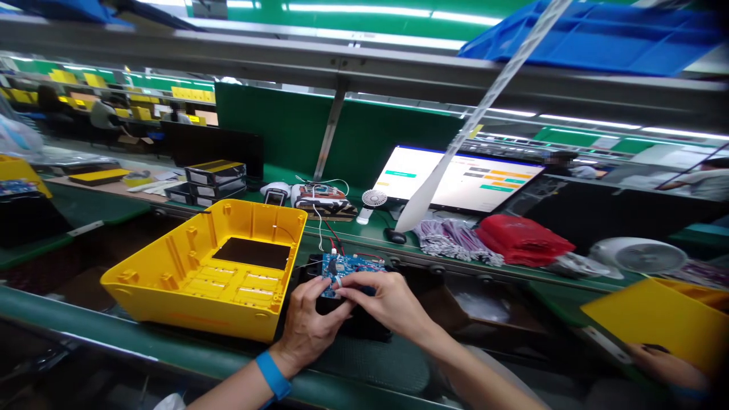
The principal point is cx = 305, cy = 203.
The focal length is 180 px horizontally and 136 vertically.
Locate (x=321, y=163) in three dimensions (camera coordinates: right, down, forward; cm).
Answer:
(7.9, -26.5, 90.6)

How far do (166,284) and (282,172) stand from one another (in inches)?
31.91

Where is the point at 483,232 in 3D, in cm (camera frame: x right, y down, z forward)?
(70.1, 15.3, 70.6)

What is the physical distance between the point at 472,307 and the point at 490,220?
1.519 feet

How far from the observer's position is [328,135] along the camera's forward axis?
2.676ft

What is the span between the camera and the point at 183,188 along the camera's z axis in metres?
0.70

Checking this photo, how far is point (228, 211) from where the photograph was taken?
512 mm

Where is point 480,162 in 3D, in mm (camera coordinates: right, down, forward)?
(639, -197, 656)

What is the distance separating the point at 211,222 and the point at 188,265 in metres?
0.14

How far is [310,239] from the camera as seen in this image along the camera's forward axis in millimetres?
636

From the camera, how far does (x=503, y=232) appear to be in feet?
2.05

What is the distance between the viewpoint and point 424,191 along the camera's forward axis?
36.5 centimetres

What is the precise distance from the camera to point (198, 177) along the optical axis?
60.6 centimetres

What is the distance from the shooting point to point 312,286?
0.901 ft

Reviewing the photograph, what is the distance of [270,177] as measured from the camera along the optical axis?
37.33 inches

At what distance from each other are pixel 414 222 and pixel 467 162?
0.49 meters
